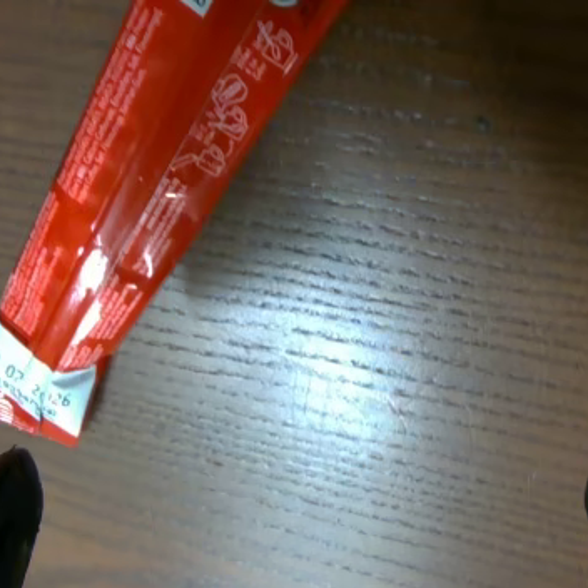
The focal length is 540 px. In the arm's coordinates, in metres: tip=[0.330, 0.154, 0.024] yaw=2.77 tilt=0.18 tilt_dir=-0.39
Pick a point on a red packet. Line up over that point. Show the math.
Red packet: at (206, 57)
Where the gripper would land: (332, 382)
Error right in the picture ≈ -0.021 m
Error up in the picture ≈ 0.070 m
Picture right, in the arm's axes = (cos(yaw), sin(yaw)) = (cos(2.77), sin(2.77)) = (-0.932, 0.363)
Picture up, in the arm's axes = (-sin(yaw), cos(yaw)) = (-0.363, -0.932)
Move = error right · picture right + error up · picture up = -0.021 · (-0.932, 0.363) + 0.070 · (-0.363, -0.932) = (-0.006, -0.073) m
New position = tip + move = (0.330, 0.154) + (-0.006, -0.073) = (0.324, 0.081) m
Length of the move = √((-0.006)² + (-0.073)²) = 0.073 m
Lined up already (within 0.02 m)? 0.073 ≥ 0.02, so no
